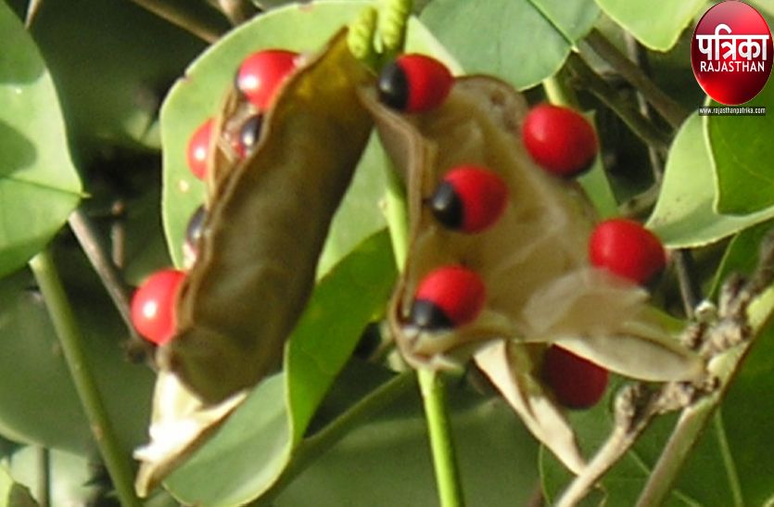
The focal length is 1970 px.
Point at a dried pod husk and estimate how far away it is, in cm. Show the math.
Position in the image: (257, 251)
Edge pixels: (145, 492), (342, 32)
Span in the image = √((342 - 145)² + (492 - 32)²) = 500 px
Actual span ≈ 3.7 cm
Distance from the camera = focal length · actual span / span in the image = 1970 · 3.7 / 500 = 14.6 cm
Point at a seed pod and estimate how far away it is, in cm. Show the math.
Position in the image: (515, 263)
Edge pixels: (374, 94), (582, 466)
Span in the image = √((582 - 374)² + (466 - 94)²) = 426 px
Actual span ≈ 3.2 cm
Distance from the camera = focal length · actual span / span in the image = 1970 · 3.2 / 426 = 14.8 cm
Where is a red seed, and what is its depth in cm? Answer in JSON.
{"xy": [559, 140], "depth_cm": 15.2}
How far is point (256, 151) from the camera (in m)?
0.145
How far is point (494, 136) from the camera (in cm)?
15.5
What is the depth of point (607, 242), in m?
0.149
